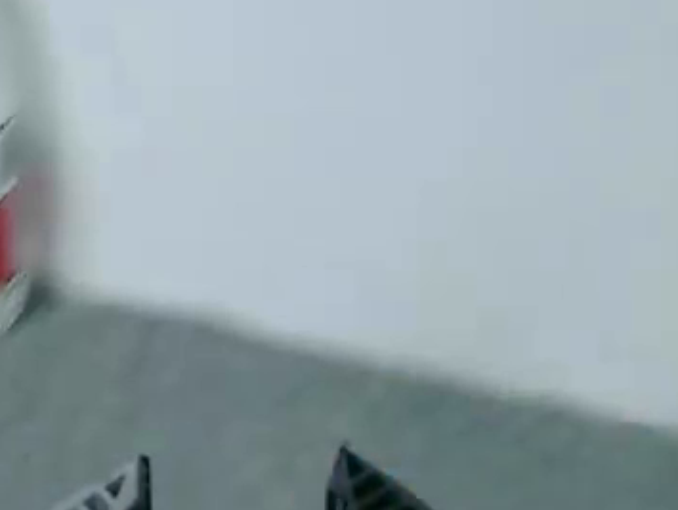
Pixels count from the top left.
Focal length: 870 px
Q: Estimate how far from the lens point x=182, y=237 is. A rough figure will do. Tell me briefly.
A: Around 46 cm.
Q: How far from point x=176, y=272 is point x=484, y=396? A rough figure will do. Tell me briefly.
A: Estimated: 18 cm.
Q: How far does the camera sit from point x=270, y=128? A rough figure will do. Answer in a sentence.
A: Point x=270, y=128 sits about 42 cm away.
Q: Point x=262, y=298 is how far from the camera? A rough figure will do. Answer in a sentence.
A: Its depth is about 48 cm.
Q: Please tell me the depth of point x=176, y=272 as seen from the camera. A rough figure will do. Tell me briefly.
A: Approximately 48 cm.
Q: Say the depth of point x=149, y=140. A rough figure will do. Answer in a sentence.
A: It's 43 cm away.
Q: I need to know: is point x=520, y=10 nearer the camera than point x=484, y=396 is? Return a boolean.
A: True
